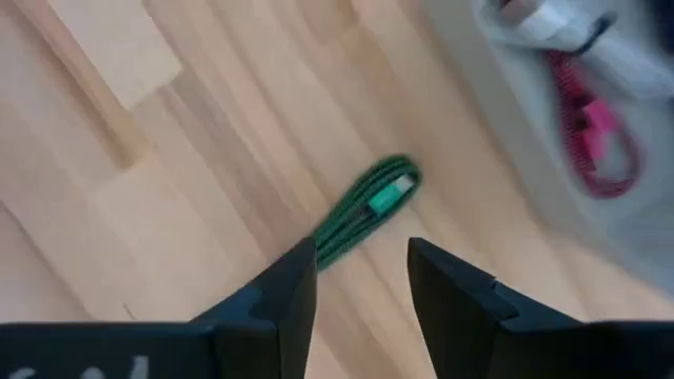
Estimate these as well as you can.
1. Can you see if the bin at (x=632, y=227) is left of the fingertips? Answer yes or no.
no
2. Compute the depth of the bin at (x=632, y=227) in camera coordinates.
Depth: 20.2 cm.
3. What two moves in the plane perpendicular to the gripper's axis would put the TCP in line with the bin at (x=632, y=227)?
Go 16.7 cm right and 3.6 cm down.
